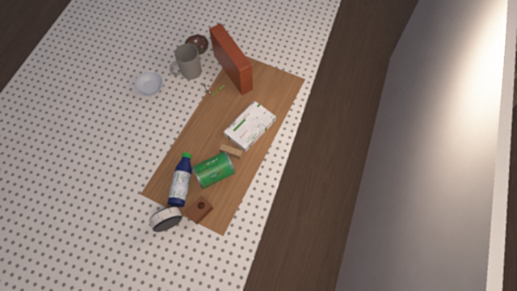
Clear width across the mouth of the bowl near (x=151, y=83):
9.1cm
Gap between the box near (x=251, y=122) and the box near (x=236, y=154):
1.1cm
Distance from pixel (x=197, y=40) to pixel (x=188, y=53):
10.2cm
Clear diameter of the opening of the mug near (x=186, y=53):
7.4cm
